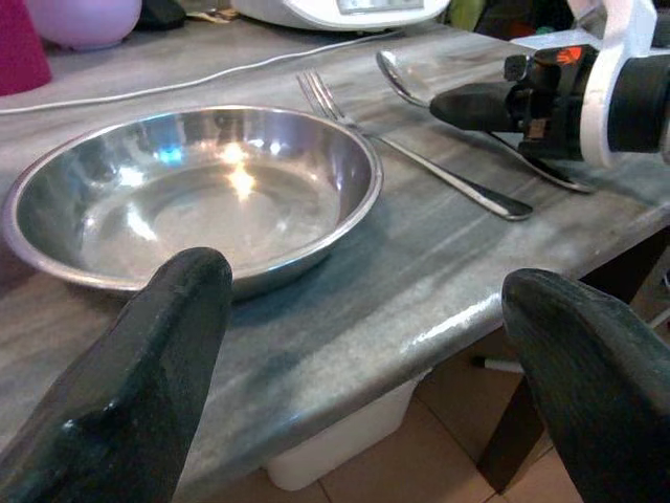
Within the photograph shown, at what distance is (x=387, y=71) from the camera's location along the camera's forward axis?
332mm

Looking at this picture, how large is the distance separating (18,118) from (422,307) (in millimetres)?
332

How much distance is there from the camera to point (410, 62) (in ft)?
1.482

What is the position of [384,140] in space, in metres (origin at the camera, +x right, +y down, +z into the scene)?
(0.031, -0.077, 0.295)

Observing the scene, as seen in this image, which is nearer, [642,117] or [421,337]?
[421,337]

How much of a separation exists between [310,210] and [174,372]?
158mm

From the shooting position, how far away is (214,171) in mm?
244

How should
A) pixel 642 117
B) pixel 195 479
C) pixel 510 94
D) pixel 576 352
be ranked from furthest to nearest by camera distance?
pixel 510 94, pixel 642 117, pixel 195 479, pixel 576 352

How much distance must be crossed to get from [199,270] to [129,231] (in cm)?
14.2

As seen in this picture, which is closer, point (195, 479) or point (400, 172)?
point (195, 479)

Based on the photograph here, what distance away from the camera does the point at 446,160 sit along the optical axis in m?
0.281

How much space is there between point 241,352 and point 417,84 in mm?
270

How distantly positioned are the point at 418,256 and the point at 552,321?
0.408 ft

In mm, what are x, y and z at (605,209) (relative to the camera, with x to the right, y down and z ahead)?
(151, -25, 241)

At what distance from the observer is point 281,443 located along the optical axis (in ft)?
0.459

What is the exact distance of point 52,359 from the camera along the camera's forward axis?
0.506 feet

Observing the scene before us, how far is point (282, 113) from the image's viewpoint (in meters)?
0.249

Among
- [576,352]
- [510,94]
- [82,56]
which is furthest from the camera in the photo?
[82,56]

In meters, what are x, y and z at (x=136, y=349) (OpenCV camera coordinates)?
(-0.030, 0.014, 0.061)

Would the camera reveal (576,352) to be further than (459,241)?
No

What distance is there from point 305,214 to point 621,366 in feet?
0.562

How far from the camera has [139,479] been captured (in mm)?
60

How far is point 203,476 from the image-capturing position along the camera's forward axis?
12.8 centimetres
